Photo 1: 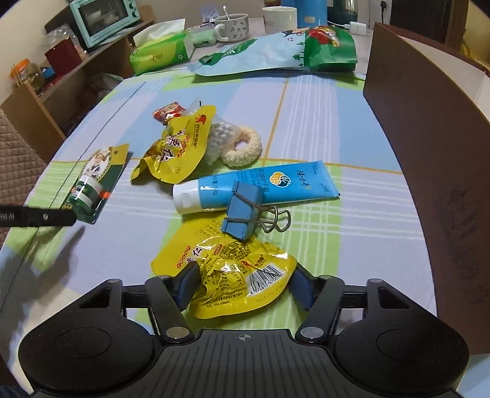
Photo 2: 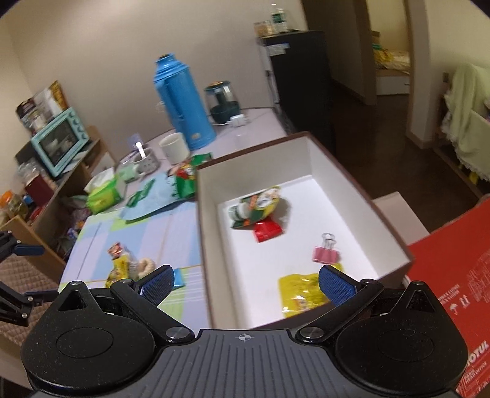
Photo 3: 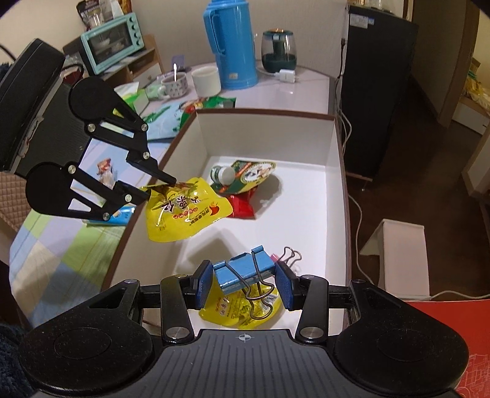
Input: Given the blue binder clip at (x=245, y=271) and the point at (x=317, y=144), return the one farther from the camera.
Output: The point at (x=317, y=144)
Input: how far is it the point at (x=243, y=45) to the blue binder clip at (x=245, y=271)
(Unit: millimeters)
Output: 660 mm
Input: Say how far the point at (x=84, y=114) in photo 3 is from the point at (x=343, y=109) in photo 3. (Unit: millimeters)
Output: 1037 mm
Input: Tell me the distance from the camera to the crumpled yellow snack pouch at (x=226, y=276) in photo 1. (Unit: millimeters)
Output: 141 mm
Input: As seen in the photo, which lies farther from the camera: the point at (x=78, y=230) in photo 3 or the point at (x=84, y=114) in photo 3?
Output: The point at (x=78, y=230) in photo 3
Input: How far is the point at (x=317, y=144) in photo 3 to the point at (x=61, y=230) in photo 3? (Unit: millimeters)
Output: 570 mm
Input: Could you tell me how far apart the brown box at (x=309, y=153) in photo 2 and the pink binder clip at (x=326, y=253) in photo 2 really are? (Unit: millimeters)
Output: 229 mm
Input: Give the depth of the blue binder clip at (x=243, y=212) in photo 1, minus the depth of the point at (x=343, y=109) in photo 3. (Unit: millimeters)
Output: -742 mm
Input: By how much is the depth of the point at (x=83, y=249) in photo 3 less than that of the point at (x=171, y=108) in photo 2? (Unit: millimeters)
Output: 285 mm
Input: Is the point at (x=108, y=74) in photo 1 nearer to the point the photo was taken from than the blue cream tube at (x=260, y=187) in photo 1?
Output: No
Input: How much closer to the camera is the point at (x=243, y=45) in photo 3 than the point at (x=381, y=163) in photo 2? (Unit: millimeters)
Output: 1005 mm
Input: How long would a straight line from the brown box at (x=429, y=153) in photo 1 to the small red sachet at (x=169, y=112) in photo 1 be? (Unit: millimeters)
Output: 295 mm
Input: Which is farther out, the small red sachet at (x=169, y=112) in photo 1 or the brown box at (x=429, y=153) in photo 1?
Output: The small red sachet
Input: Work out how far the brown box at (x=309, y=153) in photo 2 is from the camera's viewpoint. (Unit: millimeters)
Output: 477 mm
